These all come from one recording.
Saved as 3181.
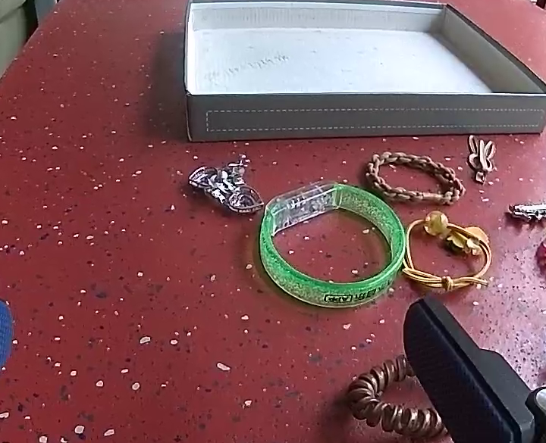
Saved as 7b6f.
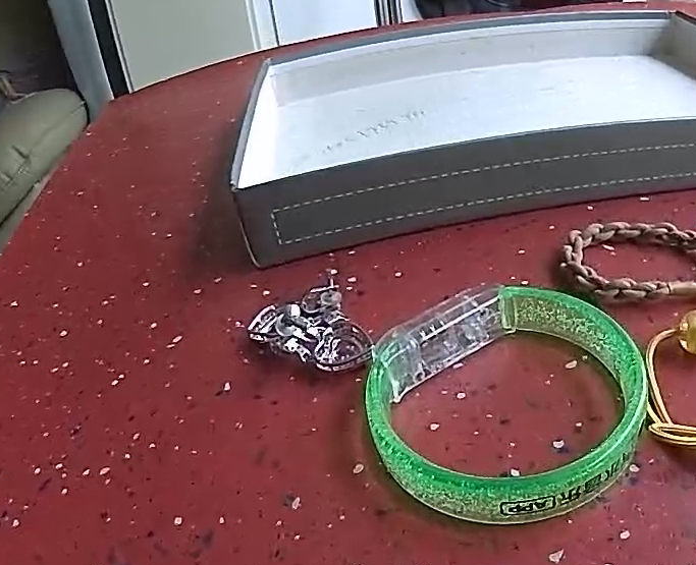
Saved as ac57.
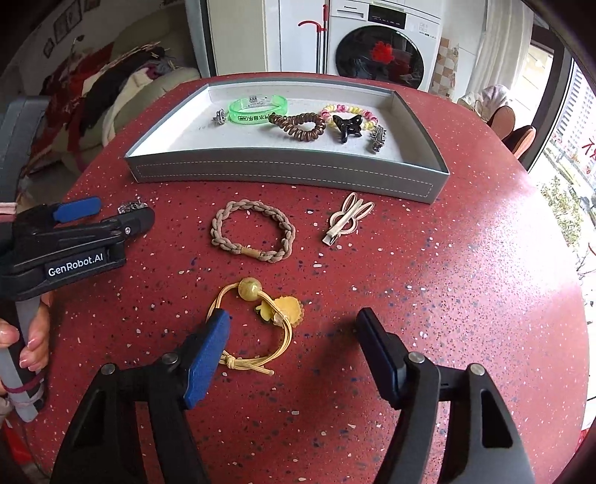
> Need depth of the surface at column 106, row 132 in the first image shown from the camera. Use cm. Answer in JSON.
{"answer_cm": 31.3}
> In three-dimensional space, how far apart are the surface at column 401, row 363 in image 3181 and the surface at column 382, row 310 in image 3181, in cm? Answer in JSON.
{"answer_cm": 3.7}
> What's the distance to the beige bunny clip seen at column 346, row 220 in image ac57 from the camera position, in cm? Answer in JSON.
{"answer_cm": 15.7}
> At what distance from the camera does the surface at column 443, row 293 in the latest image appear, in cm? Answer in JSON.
{"answer_cm": 13.0}
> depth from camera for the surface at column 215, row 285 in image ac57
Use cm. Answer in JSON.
{"answer_cm": 13.7}
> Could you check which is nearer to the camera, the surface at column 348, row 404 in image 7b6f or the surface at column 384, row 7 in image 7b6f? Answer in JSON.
{"answer": "surface at column 348, row 404 in image 7b6f"}
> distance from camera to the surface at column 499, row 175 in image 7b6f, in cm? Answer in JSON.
{"answer_cm": 23.5}
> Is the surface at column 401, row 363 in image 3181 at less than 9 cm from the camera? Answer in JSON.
{"answer": false}
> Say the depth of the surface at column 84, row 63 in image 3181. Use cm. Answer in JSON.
{"answer_cm": 39.5}
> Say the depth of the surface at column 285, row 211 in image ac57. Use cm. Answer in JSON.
{"answer_cm": 16.7}
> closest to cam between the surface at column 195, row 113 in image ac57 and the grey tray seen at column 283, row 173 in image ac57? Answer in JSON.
{"answer": "grey tray seen at column 283, row 173 in image ac57"}
